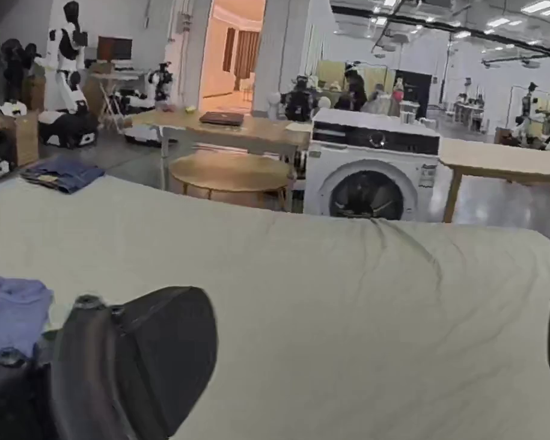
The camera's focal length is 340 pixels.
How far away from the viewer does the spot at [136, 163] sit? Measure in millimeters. 3335 millimeters
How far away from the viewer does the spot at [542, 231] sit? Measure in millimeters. 2312 millimeters
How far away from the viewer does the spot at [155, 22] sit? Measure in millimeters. 5333 millimeters
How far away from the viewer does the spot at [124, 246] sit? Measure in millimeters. 870 millimeters
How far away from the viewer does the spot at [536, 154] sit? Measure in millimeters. 1667 millimeters
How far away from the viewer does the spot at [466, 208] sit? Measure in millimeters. 2960 millimeters
